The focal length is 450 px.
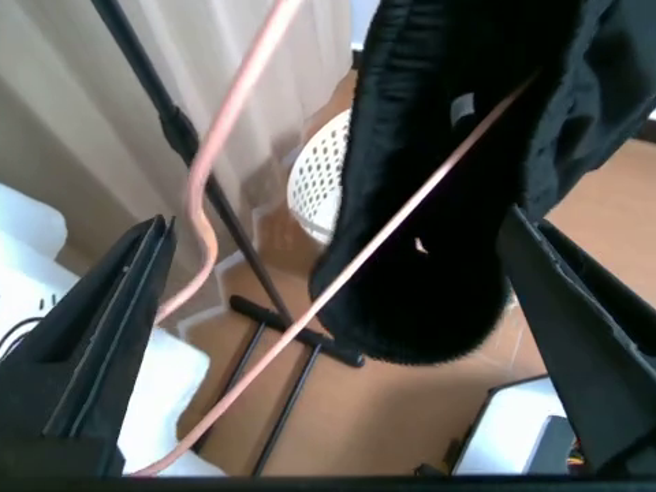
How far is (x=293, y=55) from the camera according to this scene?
1.202 m

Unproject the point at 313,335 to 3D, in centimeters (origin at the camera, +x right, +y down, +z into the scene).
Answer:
(-3.8, 23.9, 119.1)

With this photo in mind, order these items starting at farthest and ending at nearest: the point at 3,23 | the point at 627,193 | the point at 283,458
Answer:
the point at 627,193
the point at 283,458
the point at 3,23

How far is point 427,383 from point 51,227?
915mm

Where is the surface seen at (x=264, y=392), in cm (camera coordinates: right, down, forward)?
(-16.6, 38.4, 115.6)

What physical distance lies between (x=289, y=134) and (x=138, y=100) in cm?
67.1

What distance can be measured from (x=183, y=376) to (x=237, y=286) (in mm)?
539

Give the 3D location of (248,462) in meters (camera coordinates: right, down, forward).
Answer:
(-0.196, 0.531, 1.077)

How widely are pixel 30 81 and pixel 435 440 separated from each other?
1.059m

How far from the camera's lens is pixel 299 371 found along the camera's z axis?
117.3 cm

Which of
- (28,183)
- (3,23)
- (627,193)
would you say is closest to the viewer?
(3,23)

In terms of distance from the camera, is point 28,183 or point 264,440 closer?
point 28,183

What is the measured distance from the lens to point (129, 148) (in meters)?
0.827

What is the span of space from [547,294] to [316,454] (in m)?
1.067

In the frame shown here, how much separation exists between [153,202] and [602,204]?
1.221 metres

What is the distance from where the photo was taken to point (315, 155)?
1.148m

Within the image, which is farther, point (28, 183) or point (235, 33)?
point (235, 33)

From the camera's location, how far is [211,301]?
4.011 ft

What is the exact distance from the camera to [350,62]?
1647mm

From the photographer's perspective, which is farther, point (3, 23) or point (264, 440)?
point (264, 440)

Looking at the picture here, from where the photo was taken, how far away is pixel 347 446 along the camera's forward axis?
1083 mm

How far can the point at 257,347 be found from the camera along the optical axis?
3.953 feet

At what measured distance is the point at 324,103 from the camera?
1.572 meters
